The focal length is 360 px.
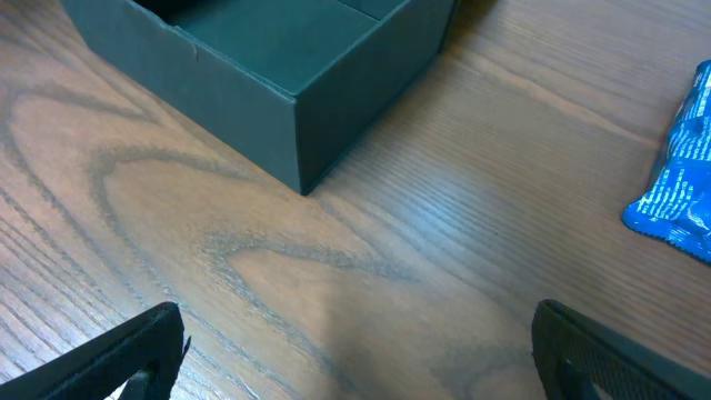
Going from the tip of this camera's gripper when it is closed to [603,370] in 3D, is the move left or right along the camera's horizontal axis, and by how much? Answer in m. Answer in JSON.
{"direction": "right", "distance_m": 0.047}

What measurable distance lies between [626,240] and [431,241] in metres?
0.123

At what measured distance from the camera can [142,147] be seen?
227 millimetres

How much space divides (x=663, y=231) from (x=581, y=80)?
5.62 inches

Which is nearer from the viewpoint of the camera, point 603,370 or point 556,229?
point 603,370

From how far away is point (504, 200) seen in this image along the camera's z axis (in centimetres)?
22.8

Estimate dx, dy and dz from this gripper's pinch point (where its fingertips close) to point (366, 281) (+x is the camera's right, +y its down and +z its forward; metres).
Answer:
(0.008, 0.010, 0.099)

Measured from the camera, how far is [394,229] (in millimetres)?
211

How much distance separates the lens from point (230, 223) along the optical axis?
205mm

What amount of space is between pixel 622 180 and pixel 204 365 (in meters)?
0.280

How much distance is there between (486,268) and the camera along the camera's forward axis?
0.203 meters

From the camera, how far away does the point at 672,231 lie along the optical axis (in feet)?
0.697

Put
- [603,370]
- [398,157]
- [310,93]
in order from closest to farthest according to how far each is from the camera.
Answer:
[603,370] → [310,93] → [398,157]

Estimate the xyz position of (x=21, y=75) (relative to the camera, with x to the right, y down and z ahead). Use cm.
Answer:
(-23.1, -8.6, 25.0)

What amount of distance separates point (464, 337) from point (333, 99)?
13.8 centimetres

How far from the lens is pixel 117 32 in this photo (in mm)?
218

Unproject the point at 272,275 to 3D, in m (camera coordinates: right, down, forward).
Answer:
(-0.042, 0.041, 0.192)

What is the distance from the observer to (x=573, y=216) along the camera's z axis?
226mm

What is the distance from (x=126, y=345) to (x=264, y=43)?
0.853 feet

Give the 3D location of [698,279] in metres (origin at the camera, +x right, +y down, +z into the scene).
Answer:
(0.204, 0.048, 0.211)

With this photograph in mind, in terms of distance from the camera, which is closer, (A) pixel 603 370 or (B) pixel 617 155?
(A) pixel 603 370

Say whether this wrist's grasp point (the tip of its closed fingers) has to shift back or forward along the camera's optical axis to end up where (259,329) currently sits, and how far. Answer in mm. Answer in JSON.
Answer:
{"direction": "forward", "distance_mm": 83}

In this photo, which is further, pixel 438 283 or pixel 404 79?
pixel 404 79

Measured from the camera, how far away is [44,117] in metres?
0.233

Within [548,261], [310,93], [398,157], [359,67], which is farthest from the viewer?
[398,157]

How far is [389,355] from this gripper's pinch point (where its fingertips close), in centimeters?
9.4

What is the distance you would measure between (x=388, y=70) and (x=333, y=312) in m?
0.145
